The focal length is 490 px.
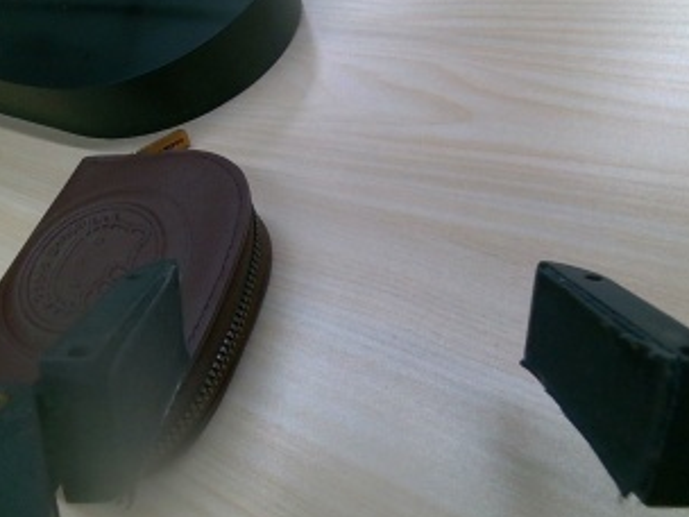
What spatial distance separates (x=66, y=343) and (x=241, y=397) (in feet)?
0.278

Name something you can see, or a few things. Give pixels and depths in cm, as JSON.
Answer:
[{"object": "brown leather zip pouch", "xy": [116, 259], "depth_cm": 14.8}]

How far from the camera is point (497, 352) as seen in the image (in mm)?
141

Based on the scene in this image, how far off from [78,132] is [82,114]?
0.020m

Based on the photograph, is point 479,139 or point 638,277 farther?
point 479,139

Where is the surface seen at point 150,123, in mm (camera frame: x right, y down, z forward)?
(-87, -61, 215)

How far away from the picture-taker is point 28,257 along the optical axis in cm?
15.3

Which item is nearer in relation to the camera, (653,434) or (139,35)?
(653,434)

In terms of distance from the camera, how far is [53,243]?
0.156 m

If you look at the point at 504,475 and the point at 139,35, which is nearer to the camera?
the point at 504,475

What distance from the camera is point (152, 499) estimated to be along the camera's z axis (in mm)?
134

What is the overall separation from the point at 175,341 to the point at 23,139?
0.211 metres

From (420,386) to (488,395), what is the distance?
0.018 meters

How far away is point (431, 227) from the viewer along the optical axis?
167 millimetres

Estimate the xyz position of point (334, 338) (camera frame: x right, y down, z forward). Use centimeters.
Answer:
(-0.3, 2.5, 15.2)

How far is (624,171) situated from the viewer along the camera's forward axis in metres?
0.166

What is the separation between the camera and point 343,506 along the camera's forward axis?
0.414ft

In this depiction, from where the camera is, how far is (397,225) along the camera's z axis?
0.170 meters
